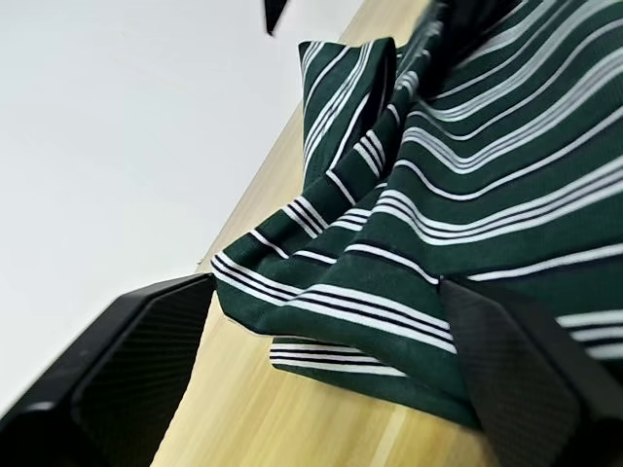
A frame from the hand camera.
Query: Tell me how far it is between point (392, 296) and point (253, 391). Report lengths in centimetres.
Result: 11.3
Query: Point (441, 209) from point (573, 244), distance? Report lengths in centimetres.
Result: 4.6
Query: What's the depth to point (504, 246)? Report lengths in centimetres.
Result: 9.3
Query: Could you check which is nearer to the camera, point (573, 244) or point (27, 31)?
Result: point (573, 244)
